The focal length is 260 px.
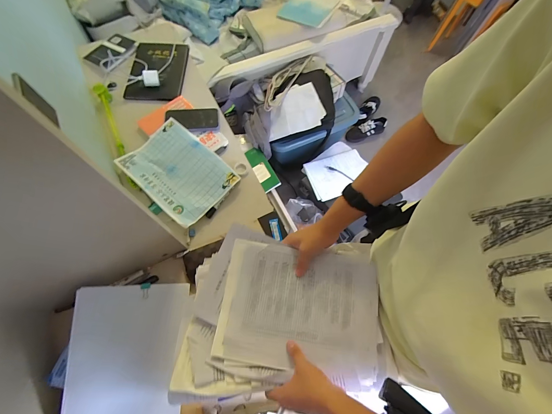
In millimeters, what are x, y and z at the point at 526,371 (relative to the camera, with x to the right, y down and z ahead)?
(208, 137, 220)

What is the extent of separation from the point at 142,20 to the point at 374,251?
129.9 cm

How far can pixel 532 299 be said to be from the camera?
0.727 feet

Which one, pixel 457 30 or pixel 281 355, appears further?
pixel 457 30

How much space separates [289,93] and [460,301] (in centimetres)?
117.0

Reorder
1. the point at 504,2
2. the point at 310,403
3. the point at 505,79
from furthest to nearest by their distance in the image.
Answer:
1. the point at 504,2
2. the point at 310,403
3. the point at 505,79

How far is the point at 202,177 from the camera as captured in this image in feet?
2.38

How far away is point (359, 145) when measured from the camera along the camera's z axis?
169.0 centimetres

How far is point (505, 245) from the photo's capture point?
0.843 feet

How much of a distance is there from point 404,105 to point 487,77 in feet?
5.48

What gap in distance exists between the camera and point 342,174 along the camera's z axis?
4.362 feet

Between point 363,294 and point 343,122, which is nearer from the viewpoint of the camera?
point 363,294

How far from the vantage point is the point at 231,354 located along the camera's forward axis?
472 mm

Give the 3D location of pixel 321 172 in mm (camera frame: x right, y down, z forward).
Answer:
(226, -173, 1326)

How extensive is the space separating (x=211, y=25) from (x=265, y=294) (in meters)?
1.30

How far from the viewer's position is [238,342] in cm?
48.1

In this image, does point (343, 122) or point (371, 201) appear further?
point (343, 122)

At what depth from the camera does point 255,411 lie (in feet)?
1.77

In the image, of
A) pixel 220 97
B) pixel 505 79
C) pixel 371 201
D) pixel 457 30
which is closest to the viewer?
pixel 505 79

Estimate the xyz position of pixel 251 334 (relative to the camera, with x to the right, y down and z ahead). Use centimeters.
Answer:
(-4.5, 23.7, 49.0)

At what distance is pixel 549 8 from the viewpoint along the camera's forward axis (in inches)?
8.62

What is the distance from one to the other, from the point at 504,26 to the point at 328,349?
1.680 feet

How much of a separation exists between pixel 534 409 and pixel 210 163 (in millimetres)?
711
